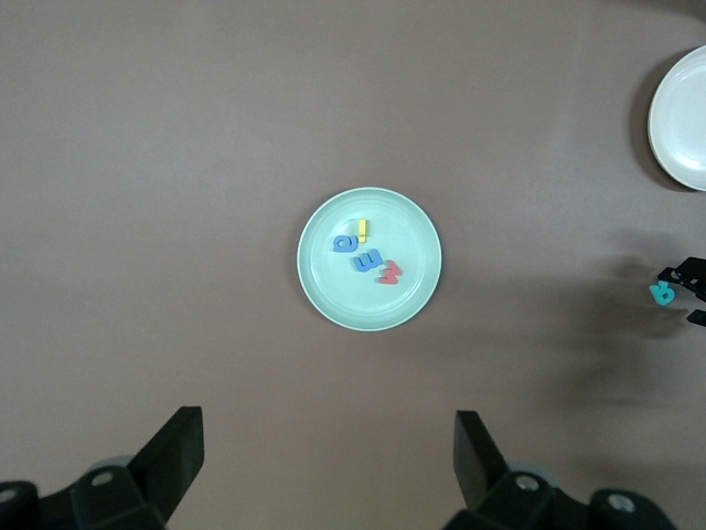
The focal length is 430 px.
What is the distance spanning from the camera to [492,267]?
24.57 inches

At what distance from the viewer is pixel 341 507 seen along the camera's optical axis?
2.179ft

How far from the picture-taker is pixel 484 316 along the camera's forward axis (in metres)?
0.63

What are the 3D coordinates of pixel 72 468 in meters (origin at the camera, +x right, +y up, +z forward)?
(-0.432, -0.302, 0.644)

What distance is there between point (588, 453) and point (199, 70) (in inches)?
31.90

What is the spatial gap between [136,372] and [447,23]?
0.67 meters

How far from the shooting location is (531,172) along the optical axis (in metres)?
0.61

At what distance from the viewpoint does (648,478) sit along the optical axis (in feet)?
2.21

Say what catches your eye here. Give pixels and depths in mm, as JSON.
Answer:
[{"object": "green plate", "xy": [343, 287], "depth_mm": 615}]

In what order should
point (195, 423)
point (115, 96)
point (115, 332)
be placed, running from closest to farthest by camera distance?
point (195, 423), point (115, 96), point (115, 332)

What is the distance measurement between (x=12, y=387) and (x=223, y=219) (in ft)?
1.32

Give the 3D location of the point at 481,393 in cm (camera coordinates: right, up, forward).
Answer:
(19.0, -18.8, 64.8)

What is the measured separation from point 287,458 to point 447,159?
505 millimetres

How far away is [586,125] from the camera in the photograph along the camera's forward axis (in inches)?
23.75

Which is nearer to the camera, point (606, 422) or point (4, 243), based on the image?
point (4, 243)

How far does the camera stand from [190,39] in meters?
0.57

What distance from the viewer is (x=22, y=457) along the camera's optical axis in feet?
2.10

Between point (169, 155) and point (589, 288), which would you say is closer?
point (169, 155)
